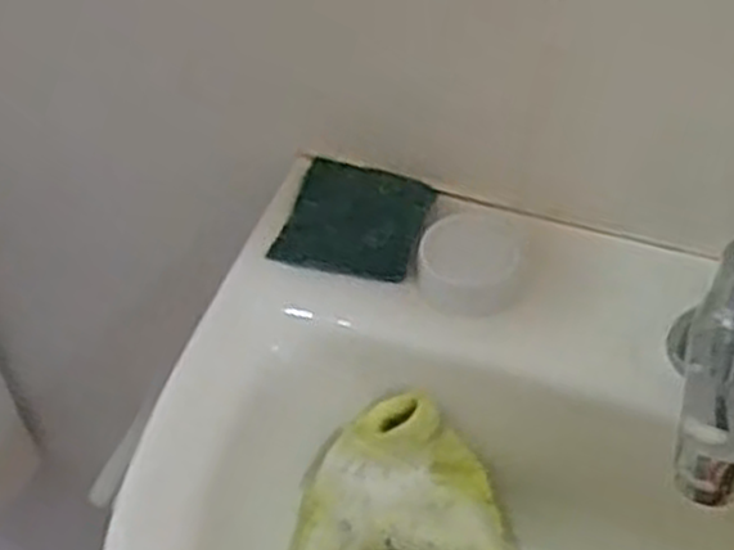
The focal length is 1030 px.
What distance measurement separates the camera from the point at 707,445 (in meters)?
0.374

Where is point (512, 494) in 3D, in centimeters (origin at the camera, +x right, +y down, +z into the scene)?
(7.5, 11.2, 52.4)

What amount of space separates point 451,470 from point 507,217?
0.131 meters

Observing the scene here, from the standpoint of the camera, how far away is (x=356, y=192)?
0.540 metres

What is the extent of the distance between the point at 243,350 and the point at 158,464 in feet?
0.234

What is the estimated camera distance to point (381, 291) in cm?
50.9

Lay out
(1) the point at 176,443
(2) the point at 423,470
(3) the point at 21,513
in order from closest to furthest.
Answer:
(1) the point at 176,443, (2) the point at 423,470, (3) the point at 21,513

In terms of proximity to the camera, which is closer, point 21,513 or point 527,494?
point 527,494

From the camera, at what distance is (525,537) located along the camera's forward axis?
52.8 centimetres

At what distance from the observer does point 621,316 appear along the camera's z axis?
48.9 centimetres

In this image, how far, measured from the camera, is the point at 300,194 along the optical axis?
0.548 metres

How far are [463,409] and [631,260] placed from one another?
11.0 centimetres

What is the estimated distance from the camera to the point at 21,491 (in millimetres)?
947

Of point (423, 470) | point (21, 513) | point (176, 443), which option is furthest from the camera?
point (21, 513)

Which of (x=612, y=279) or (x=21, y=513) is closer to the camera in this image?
(x=612, y=279)

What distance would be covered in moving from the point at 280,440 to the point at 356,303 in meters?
0.078

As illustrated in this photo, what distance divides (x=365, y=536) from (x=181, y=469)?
0.095 m

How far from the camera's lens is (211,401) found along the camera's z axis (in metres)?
0.481

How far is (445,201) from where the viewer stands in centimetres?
53.8

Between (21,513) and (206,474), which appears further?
(21,513)

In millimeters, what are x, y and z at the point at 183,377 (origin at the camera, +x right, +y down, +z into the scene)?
(-85, 47, 476)

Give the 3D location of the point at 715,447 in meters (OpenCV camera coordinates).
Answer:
(0.127, 0.063, 0.374)

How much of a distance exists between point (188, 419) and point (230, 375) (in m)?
0.031
